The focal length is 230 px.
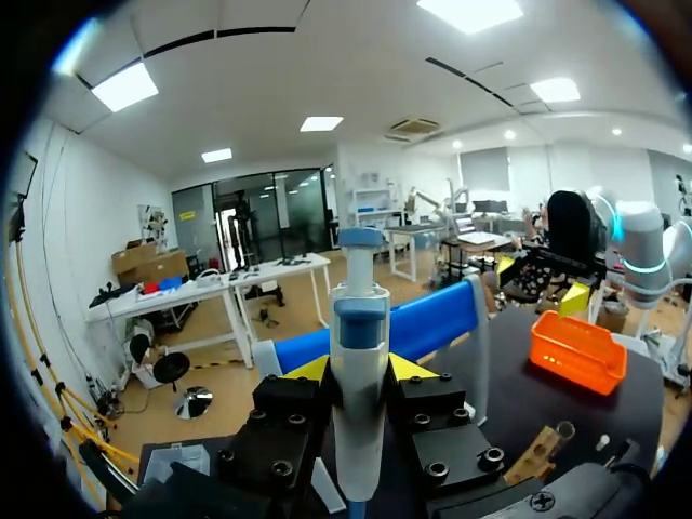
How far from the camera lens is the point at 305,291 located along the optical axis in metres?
3.346

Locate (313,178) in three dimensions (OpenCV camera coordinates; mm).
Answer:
(-1162, -2408, 5625)

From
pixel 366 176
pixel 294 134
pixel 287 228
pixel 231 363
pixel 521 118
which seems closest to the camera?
pixel 231 363

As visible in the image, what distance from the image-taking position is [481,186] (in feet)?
16.791

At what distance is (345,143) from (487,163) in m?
3.589

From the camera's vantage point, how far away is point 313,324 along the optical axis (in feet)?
7.662

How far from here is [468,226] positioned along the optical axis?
2182 millimetres

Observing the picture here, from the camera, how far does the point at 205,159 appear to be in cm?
334.5

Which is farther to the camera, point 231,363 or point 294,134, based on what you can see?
point 294,134

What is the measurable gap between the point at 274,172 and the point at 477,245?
5.073m

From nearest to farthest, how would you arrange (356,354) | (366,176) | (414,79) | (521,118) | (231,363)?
(356,354), (231,363), (414,79), (521,118), (366,176)

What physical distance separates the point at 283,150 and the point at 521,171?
544.5cm

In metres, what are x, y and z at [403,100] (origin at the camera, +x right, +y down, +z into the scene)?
(0.634, -2.325, 2.449)

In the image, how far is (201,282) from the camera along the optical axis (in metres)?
1.406

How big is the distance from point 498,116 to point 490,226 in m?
2.606

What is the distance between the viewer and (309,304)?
9.390 feet

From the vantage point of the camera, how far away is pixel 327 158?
5.148 m

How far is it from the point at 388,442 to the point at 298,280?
371.7 cm

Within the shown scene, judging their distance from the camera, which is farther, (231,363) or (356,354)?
(231,363)

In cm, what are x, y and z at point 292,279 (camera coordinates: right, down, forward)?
(-115.2, 16.1, 397.9)

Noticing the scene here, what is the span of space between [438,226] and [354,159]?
98.69 inches

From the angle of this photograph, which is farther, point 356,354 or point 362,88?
point 362,88

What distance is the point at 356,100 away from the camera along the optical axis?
243.5cm
